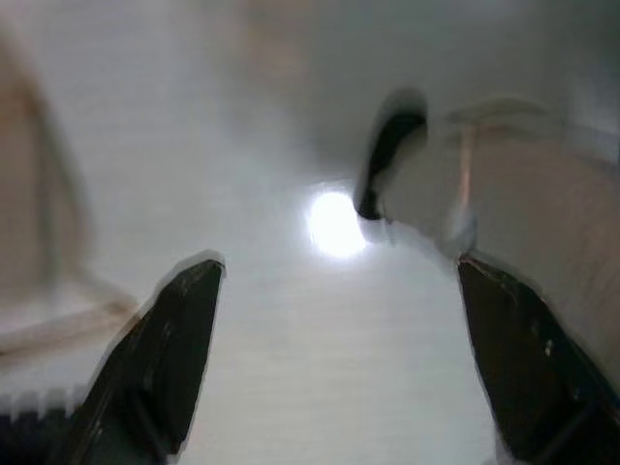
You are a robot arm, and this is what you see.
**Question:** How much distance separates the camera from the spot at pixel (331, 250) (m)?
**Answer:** around 0.633 m

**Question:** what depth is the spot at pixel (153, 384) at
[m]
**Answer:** around 0.068 m

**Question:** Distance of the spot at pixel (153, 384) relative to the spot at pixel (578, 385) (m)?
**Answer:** around 0.072 m

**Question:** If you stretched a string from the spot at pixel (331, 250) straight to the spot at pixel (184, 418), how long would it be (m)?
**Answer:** around 0.554 m

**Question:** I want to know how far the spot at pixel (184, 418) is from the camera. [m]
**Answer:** around 0.082 m

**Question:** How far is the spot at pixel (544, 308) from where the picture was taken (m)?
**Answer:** around 0.079 m

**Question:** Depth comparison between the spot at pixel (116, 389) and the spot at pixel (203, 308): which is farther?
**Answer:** the spot at pixel (203, 308)

